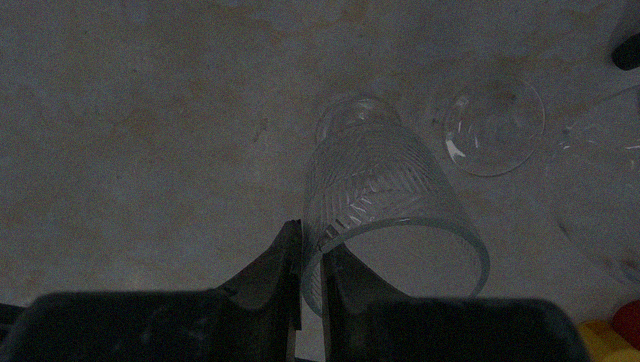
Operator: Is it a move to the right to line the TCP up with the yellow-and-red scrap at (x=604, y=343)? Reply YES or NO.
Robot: YES.
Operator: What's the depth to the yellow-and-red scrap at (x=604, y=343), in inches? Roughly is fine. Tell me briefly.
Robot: The range from the camera to the yellow-and-red scrap at (x=604, y=343) is 10in.
